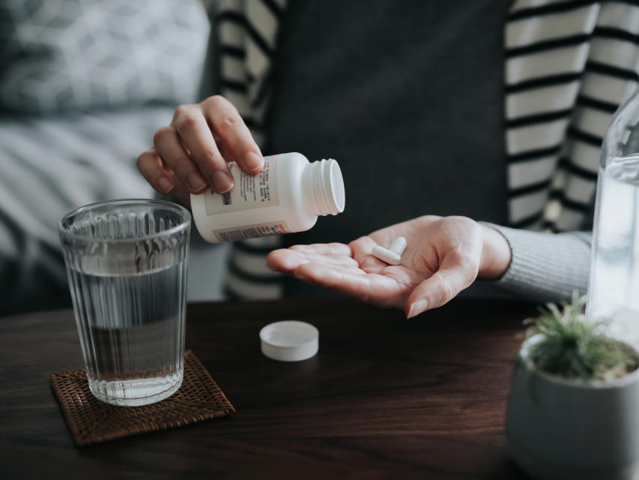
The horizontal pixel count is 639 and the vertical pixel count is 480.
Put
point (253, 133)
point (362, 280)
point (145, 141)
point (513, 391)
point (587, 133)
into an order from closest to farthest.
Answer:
point (513, 391)
point (362, 280)
point (587, 133)
point (253, 133)
point (145, 141)

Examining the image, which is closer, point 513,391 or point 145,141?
point 513,391

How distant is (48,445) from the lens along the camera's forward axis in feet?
1.54

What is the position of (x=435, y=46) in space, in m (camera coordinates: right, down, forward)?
(0.19, -0.32, 1.00)

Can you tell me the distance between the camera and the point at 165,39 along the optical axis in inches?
59.9

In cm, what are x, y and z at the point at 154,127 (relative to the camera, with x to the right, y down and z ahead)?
(-41, -28, 151)

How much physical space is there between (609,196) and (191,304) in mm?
475

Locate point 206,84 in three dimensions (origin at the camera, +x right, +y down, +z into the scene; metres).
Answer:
(-0.22, -0.30, 1.18)

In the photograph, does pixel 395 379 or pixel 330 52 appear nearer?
pixel 395 379

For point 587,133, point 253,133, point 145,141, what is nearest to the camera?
point 587,133

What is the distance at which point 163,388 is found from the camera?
524mm

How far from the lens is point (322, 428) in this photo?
0.48 m

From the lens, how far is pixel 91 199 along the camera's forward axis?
4.26 ft

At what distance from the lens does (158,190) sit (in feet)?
2.38

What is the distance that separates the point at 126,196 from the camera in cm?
132

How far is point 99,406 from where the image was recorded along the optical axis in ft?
1.69

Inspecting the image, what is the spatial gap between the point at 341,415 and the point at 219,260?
3.85 ft

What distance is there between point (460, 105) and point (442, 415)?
2.14ft

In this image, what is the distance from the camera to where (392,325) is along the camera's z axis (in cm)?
67

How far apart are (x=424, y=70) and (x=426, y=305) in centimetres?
63

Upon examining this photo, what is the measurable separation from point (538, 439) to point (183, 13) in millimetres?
1448

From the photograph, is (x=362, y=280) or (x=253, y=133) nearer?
(x=362, y=280)

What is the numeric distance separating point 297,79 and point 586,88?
0.49 m
